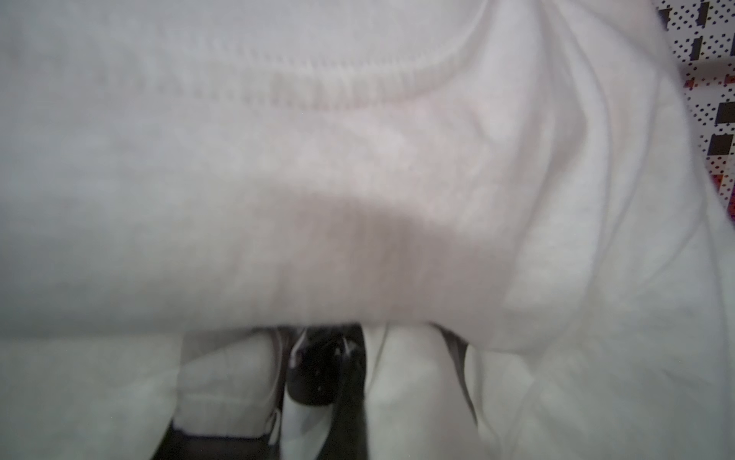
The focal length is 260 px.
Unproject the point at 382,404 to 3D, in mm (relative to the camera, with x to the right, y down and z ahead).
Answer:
(3, 44, 68)

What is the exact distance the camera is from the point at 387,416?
65 millimetres

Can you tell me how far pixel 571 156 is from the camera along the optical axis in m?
0.09

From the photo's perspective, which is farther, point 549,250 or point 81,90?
point 549,250

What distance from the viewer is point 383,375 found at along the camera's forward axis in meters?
0.07

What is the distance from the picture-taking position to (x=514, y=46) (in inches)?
2.88

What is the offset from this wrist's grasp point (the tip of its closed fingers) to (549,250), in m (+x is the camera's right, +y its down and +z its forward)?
(0.059, -0.043, -0.010)

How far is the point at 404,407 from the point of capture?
0.220 feet

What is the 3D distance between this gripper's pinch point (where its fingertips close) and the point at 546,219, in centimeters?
7.8

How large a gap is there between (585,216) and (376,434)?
88mm

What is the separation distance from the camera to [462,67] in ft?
0.23

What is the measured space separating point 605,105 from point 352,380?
0.403 feet

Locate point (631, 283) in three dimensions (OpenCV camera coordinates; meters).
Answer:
(0.095, 0.020, 0.094)

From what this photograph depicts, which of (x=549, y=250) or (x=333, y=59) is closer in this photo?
(x=333, y=59)

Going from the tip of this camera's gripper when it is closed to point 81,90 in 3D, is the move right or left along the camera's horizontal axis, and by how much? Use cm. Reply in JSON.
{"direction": "left", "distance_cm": 5.0}

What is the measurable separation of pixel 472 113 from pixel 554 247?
5.1cm

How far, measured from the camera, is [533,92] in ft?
0.24

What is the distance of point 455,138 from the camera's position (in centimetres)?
6.3

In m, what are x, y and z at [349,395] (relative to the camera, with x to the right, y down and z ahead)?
(-0.006, 0.044, 0.072)

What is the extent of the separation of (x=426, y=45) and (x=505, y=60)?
26mm

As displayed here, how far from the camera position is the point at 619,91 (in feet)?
0.32

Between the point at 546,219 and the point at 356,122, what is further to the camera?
the point at 546,219
